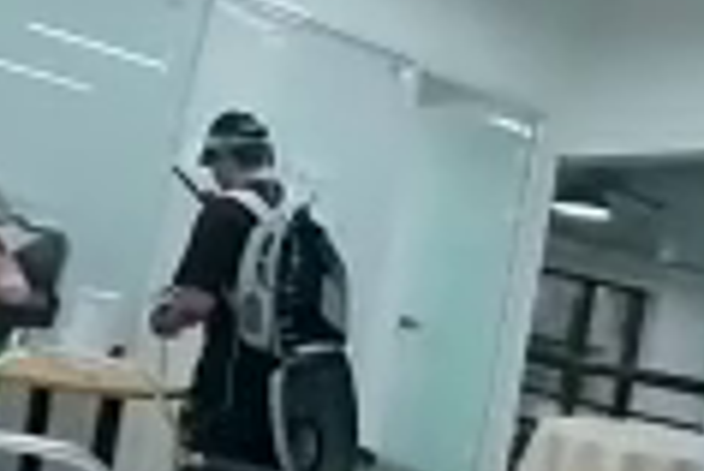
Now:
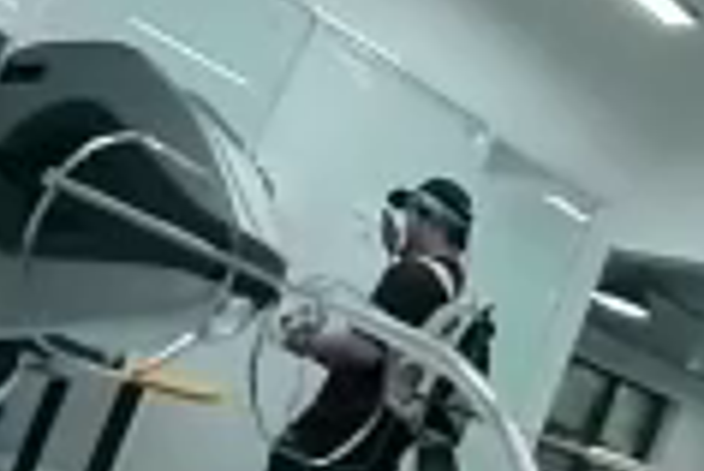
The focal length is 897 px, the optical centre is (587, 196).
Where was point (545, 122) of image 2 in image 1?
[469, 44]
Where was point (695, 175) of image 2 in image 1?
[629, 69]
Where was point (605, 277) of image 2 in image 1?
[560, 186]
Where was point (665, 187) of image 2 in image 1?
[601, 86]
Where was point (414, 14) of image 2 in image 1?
out of view
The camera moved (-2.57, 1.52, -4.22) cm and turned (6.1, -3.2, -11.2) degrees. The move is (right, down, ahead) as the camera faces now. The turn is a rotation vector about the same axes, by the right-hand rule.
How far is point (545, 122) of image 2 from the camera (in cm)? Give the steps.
In image 1: (469, 44)
Lens distortion: small
Corrected for the turn = (469, 44) rotated by (-6.1, 3.2, 11.2) degrees = (543, 126)
Parallax in y = 126 - 122 = 4 px, too small to triangulate
Depth ≈ 518.1 cm
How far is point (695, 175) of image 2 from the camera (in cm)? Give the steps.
In image 1: (629, 69)
Lens distortion: small
Corrected for the turn = (629, 69) rotated by (-6.1, 3.2, 11.2) degrees = (693, 180)
Parallax in y = 180 - 175 = 5 px, too small to triangulate
Depth ≈ 519.8 cm
